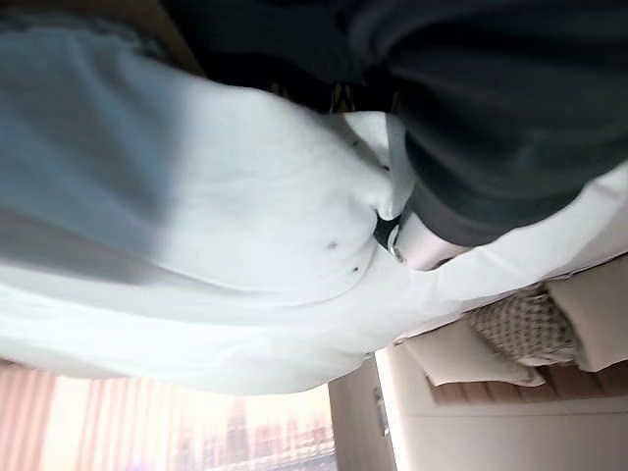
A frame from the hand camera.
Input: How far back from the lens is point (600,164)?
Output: 5.2 inches
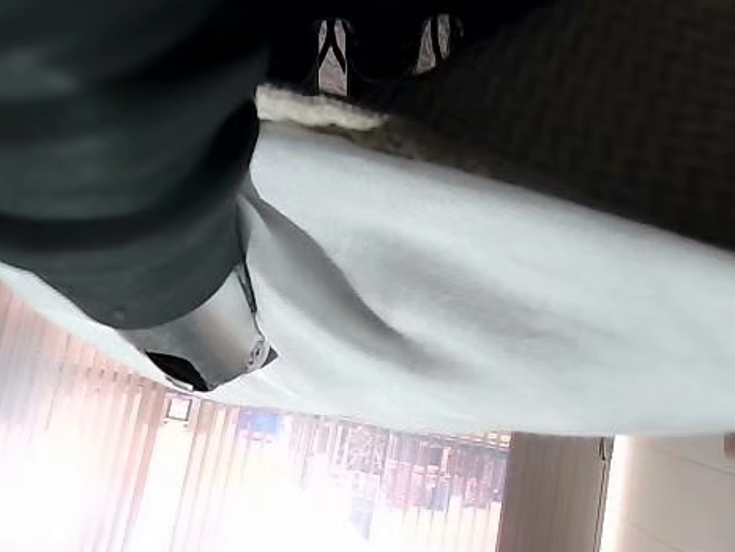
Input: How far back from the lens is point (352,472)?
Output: 68.0 inches
